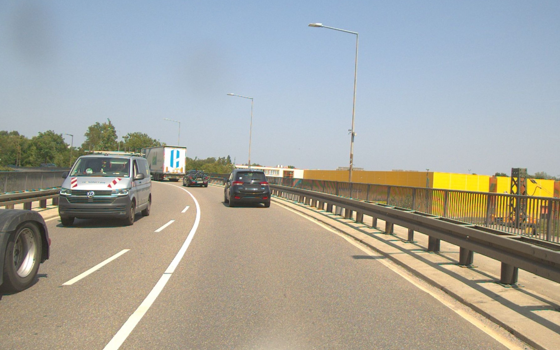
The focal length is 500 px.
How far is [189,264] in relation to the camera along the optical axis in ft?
26.3

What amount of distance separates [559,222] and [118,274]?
26.7 feet

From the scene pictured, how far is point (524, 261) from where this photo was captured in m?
5.62

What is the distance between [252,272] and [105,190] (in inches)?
314

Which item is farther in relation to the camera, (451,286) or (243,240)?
(243,240)

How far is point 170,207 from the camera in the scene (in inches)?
817

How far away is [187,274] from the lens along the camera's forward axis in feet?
23.4

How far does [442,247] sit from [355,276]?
285cm

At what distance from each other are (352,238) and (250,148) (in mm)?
40265

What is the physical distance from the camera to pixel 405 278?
23.6 feet

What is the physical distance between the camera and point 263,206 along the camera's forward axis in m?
21.4

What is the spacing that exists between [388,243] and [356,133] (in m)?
16.3

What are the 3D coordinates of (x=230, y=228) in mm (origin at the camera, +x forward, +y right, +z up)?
(13278, -1309, -1349)

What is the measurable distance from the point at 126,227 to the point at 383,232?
6.61m

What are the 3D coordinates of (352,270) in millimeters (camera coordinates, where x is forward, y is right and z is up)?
(7708, 1114, -1394)

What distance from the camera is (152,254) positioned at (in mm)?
8961

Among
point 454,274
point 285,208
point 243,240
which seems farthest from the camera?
point 285,208

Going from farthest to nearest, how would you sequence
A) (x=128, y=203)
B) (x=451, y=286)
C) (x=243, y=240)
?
(x=128, y=203) → (x=243, y=240) → (x=451, y=286)

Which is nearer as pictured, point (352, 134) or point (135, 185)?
point (135, 185)

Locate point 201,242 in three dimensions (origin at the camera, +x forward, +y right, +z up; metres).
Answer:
(10.47, -1.62, -1.34)

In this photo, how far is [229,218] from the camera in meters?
16.0

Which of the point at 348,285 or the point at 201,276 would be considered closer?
the point at 348,285

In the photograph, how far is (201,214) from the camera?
17.7m
